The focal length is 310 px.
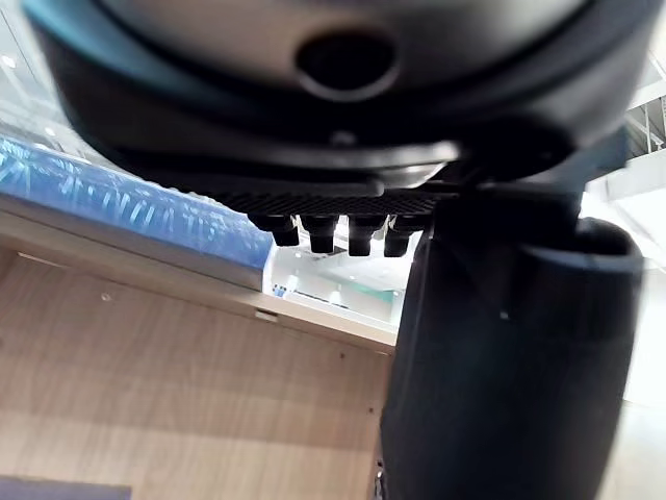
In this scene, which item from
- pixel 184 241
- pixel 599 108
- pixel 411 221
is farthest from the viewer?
pixel 184 241

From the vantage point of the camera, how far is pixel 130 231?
0.214 m

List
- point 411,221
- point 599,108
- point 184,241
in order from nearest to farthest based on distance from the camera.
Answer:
point 599,108 < point 411,221 < point 184,241

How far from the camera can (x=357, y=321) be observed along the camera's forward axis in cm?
36.2

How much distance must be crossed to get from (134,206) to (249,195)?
190 mm

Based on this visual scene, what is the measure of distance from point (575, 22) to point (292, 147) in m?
0.037

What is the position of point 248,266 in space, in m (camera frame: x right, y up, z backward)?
(-0.071, 0.002, -0.226)

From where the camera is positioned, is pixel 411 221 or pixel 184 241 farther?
pixel 184 241

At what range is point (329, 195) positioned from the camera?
0.063 m

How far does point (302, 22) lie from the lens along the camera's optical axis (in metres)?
0.034

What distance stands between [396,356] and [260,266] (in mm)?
179

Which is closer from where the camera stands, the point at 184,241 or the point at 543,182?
the point at 543,182

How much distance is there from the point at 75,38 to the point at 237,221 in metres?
0.187

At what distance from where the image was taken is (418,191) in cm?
6.4

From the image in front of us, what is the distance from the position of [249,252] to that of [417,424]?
187 millimetres

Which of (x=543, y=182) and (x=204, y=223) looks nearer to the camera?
(x=543, y=182)

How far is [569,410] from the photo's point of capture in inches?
1.64

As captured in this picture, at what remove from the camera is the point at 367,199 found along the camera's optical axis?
73 mm

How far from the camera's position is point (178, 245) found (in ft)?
0.711

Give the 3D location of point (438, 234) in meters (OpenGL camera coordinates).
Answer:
(0.016, 0.006, -0.055)

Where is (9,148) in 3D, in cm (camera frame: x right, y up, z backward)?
(-22.3, 8.0, -20.0)

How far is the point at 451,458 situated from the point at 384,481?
0.021 meters

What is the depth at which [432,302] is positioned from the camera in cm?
5.2
